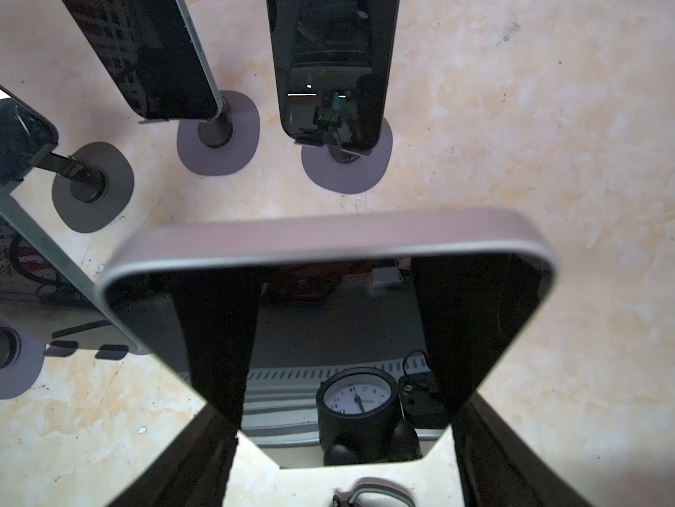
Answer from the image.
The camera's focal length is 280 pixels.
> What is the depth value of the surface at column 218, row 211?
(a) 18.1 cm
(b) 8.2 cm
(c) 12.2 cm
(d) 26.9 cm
(d)
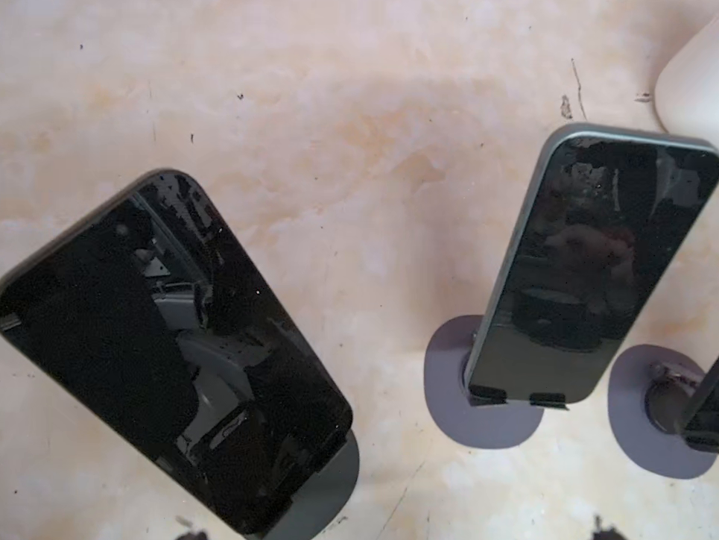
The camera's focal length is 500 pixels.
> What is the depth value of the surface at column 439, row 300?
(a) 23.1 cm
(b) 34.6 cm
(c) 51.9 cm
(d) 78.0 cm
(b)
